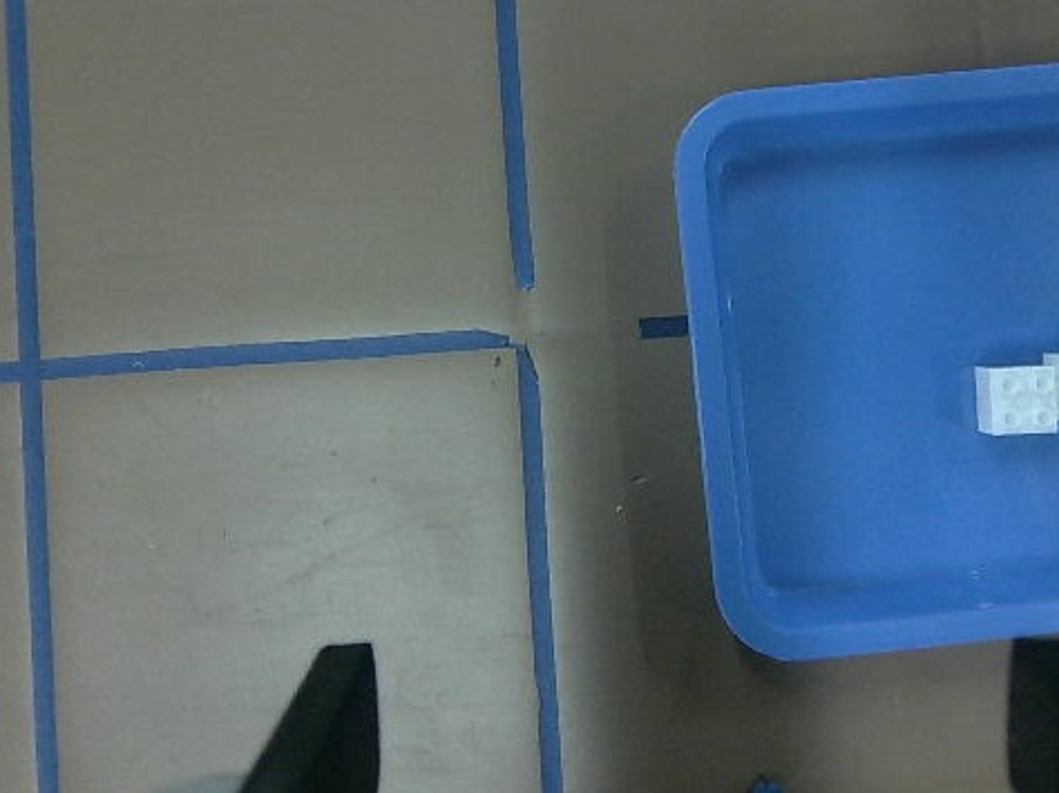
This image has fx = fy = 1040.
Question: Quick check: width of the block at (1017,400)?
Answer: roughly 36 mm

